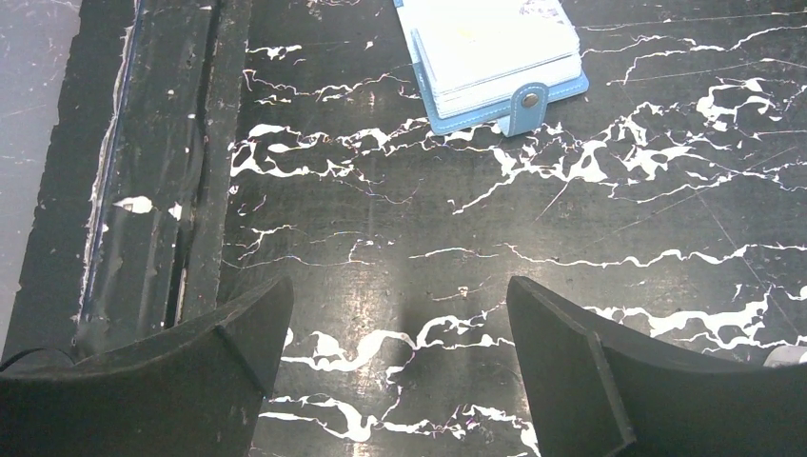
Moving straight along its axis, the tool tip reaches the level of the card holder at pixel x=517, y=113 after 12.4 centimetres.
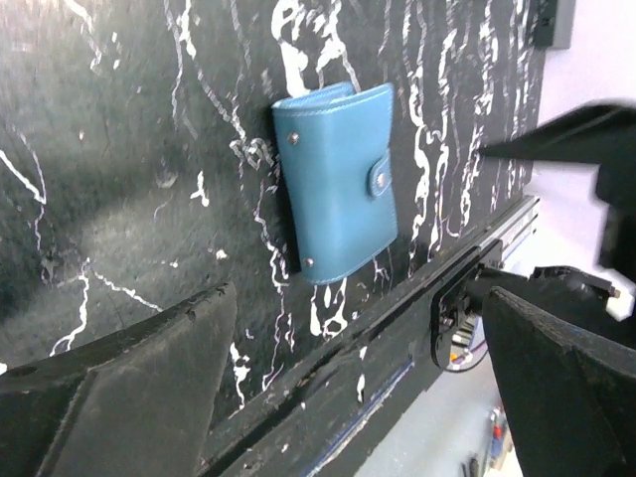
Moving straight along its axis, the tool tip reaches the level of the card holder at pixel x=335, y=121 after 10.5 centimetres.
